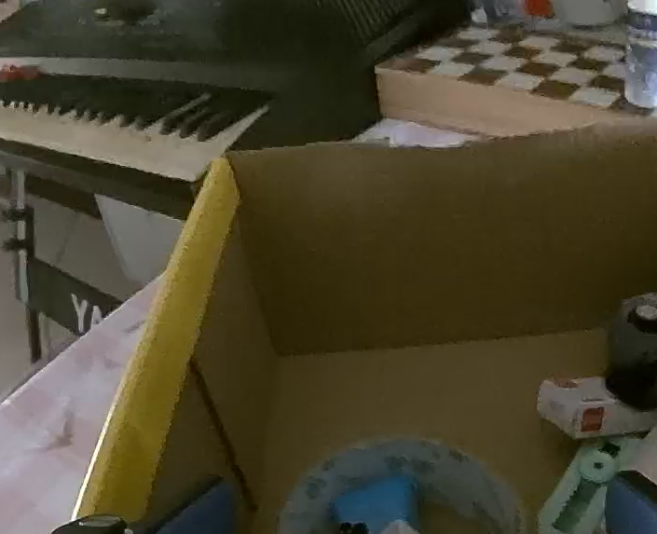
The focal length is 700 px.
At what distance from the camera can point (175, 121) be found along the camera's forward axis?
624mm

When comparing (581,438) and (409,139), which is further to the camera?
(409,139)

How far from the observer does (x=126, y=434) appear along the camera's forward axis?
0.174 meters

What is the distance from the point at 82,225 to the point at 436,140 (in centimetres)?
167.3

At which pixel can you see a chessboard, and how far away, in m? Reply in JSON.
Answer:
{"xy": [541, 74], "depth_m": 0.504}

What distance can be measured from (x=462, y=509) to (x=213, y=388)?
0.104 m

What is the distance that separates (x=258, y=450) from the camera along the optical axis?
29.6 centimetres

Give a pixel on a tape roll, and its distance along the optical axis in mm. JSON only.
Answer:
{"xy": [318, 493], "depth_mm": 245}

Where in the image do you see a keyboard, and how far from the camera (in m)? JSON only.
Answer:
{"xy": [159, 83], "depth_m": 0.709}

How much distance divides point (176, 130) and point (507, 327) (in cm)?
39.0

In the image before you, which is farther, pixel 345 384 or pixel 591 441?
pixel 345 384

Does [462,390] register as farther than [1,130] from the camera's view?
No

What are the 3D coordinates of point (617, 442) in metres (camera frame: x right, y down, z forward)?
(0.115, 0.070, 0.256)

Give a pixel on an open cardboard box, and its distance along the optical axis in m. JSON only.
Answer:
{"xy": [225, 195], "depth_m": 0.285}

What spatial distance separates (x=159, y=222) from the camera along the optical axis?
133.5 centimetres

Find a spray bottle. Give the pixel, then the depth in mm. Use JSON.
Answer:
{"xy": [649, 46], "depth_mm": 408}

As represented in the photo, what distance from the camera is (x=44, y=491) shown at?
31.2cm

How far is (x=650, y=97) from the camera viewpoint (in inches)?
16.88

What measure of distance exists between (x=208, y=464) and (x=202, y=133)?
405 mm

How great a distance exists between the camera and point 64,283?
119.1 centimetres

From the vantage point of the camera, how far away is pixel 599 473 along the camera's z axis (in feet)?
0.808

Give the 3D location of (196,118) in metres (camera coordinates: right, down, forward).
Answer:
(-0.121, -0.134, 0.615)
